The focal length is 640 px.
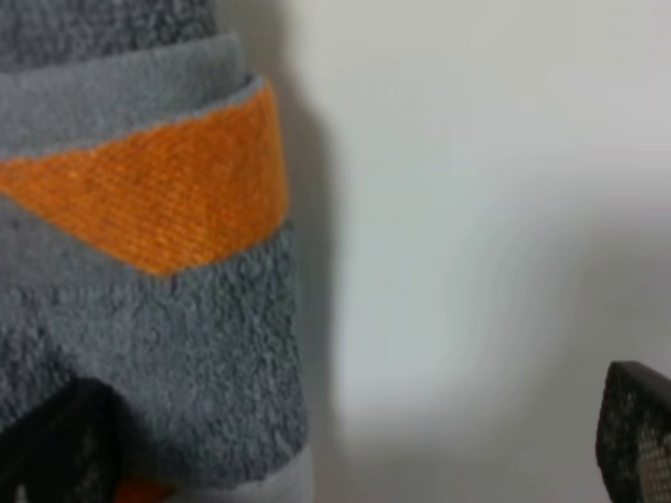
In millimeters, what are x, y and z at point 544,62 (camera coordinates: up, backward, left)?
(34, -117, -37)

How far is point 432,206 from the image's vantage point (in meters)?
0.122

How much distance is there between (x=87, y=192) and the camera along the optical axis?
0.100m

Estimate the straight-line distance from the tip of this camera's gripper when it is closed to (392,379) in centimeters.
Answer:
1.5

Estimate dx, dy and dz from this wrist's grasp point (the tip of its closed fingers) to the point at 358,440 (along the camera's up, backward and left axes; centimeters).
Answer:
(-1.0, -1.6, -0.2)

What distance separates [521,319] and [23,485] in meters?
0.094

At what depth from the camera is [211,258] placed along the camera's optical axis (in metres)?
0.106

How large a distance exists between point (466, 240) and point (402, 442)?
4.6cm

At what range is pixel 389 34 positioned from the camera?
0.113 metres

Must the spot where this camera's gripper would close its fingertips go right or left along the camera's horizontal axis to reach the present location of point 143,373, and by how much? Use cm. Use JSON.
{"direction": "left", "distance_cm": 3.6}

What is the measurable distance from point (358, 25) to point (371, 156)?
2.3cm

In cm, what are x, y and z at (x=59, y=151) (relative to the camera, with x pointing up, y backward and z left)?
(1.5, -9.8, 4.3)

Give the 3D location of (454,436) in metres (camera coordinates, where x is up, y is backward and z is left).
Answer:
(-0.040, -0.138, -0.025)

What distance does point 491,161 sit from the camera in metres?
0.121

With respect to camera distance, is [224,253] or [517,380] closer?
[224,253]

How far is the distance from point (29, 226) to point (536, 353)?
0.100 meters

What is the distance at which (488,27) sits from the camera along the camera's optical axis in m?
0.114

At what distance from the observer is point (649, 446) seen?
0.111 meters

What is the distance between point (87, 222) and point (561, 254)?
8.9cm

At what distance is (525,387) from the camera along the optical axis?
0.137 m

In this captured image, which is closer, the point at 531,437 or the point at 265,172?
the point at 265,172

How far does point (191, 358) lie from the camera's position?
109mm

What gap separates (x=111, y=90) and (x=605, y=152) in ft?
0.293

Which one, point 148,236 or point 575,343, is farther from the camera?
point 575,343
